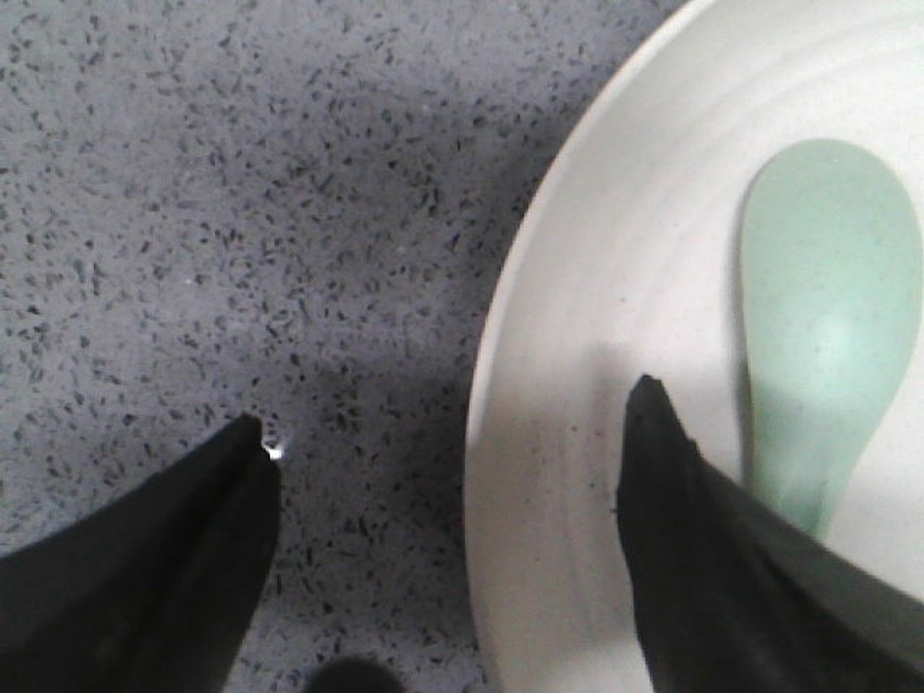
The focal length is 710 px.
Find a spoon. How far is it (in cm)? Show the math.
Location: (826, 325)
Edge pixels: (828, 139), (828, 526)
Span in the image = 526 − 139 = 387 px
Real span ≈ 8.0 cm
Distance from the camera = focal length × real span / span in the image = 710 × 8.0 / 387 = 14.7 cm
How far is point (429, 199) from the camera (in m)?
0.153
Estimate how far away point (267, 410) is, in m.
0.149
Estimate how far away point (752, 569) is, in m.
0.078
